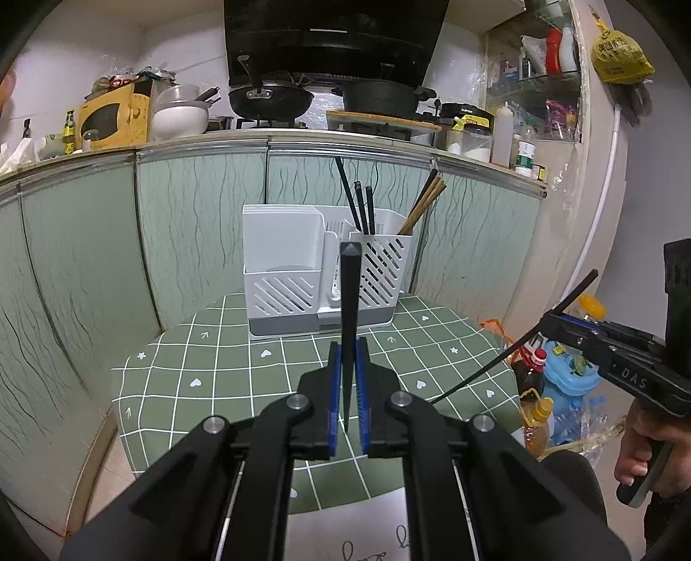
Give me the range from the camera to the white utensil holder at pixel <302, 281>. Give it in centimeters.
35.7 cm
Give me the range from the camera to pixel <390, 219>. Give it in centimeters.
43.3 cm
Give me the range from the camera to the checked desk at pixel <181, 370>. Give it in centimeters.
29.5 cm
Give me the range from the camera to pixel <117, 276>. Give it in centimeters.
58.2 cm
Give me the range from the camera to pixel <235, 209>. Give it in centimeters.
68.0 cm
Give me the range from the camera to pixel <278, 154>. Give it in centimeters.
62.2 cm
